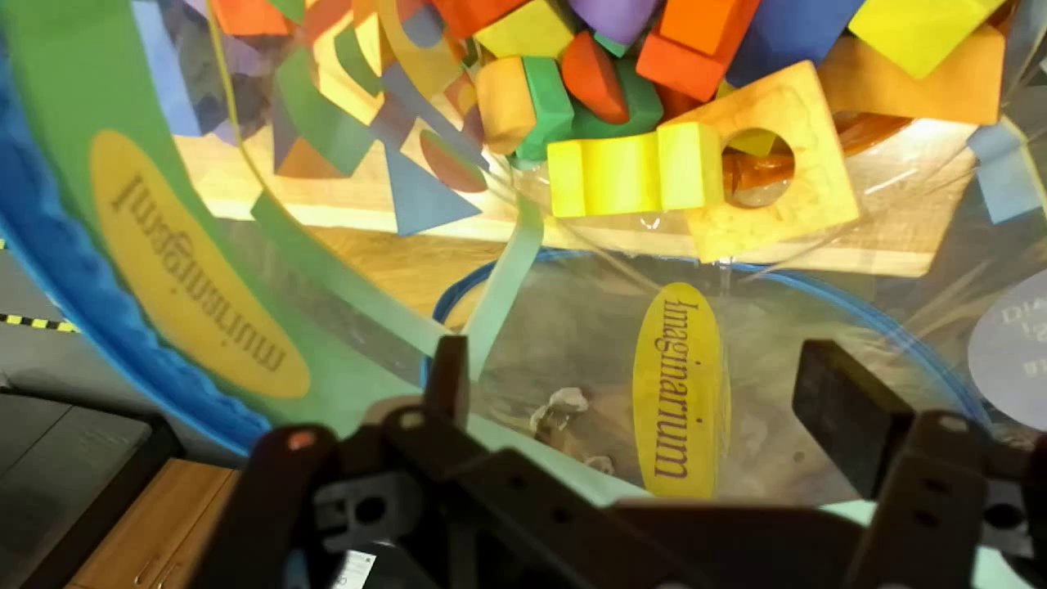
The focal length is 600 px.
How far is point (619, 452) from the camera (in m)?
0.281
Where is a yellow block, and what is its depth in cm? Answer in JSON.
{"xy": [626, 175], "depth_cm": 28.9}
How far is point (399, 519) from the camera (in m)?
0.114
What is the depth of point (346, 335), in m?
0.209
